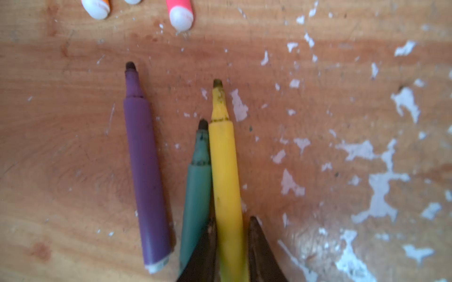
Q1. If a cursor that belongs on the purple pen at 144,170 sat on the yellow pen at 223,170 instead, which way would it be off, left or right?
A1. Right.

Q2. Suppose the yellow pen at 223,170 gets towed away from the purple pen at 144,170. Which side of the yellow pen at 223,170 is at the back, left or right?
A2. Left.

